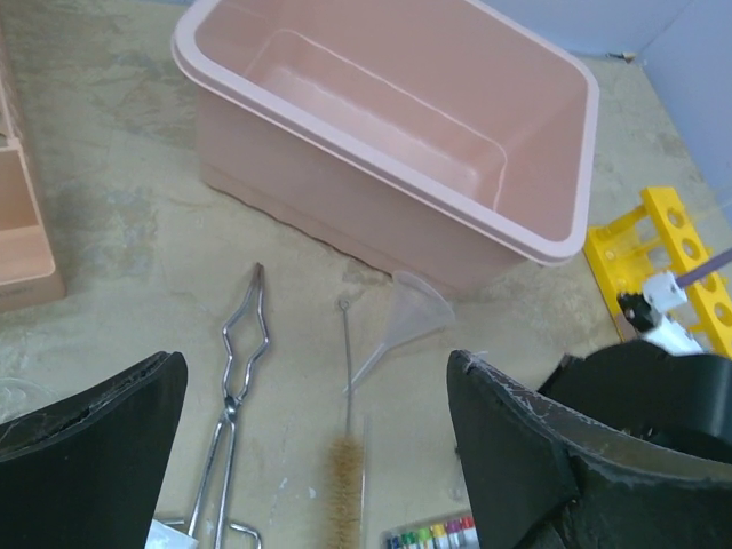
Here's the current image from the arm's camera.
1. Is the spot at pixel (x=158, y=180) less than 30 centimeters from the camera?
no
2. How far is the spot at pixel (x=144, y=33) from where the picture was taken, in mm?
451 millimeters
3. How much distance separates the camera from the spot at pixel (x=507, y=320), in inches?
18.3 inches
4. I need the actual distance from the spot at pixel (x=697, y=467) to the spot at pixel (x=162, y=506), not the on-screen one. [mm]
317 millimeters
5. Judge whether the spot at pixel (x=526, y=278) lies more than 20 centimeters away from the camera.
yes
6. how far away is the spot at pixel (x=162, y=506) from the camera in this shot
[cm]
30.3 centimeters
